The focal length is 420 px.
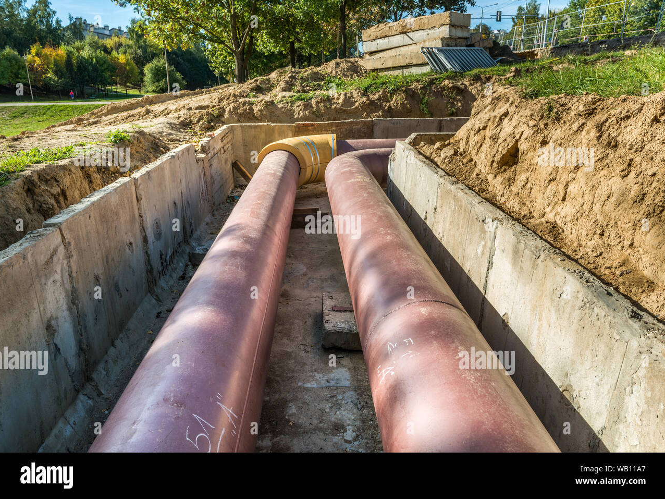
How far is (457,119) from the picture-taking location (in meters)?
13.4

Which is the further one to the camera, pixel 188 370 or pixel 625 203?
pixel 625 203

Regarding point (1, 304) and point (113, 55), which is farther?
point (113, 55)

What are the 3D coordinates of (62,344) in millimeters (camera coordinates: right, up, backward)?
(-2583, -914, -4050)

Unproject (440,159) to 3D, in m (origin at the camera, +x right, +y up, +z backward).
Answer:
(1.87, 1.55, -7.31)

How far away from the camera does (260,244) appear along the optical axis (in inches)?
200

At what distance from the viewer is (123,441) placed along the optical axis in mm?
2519

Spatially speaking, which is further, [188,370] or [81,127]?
[81,127]

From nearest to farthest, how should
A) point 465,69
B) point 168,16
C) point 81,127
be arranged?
point 81,127 < point 465,69 < point 168,16

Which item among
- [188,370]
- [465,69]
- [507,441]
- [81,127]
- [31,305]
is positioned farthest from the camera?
[465,69]

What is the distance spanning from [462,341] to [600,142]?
2.67m

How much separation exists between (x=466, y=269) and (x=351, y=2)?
25.1m

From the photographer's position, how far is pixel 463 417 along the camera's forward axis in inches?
99.1

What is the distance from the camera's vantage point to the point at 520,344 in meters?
3.76

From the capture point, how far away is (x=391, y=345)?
3380 mm

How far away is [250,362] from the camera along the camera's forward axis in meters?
3.59

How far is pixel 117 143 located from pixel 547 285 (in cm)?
819

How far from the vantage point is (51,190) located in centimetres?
595

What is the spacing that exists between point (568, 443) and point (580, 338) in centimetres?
82

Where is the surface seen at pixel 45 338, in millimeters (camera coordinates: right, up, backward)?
(-2565, -796, -3775)

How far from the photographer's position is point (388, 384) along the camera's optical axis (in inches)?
124

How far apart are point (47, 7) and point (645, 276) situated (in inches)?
3267

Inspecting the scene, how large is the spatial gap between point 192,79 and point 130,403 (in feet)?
226
